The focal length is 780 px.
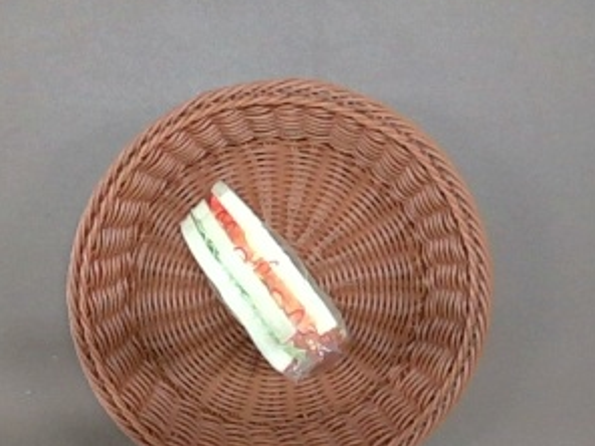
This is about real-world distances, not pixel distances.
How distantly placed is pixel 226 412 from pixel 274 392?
0.131ft

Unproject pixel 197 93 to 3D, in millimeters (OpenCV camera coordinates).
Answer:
(-74, -94, 581)

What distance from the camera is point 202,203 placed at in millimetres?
535

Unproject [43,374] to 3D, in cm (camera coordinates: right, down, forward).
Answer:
(-19.8, 11.8, 58.5)

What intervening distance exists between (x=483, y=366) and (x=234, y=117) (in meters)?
0.272

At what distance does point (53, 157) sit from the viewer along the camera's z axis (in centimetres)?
57.6

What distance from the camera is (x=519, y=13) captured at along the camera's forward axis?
595 mm

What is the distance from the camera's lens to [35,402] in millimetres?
586

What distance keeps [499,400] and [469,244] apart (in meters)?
0.149

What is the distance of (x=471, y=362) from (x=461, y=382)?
0.62 inches

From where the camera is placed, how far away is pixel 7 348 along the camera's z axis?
58.2 centimetres

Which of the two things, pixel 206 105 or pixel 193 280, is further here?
pixel 193 280

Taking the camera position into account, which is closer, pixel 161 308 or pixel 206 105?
pixel 206 105

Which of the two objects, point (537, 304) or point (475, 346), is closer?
point (475, 346)

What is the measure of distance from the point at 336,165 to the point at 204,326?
0.505ft

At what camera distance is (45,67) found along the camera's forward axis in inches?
22.50

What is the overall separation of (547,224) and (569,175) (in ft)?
0.126

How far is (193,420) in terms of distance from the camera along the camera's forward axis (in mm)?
571

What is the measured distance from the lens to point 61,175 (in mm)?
577

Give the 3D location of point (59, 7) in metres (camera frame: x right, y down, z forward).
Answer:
(-0.173, -0.156, 0.570)

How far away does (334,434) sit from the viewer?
0.578m
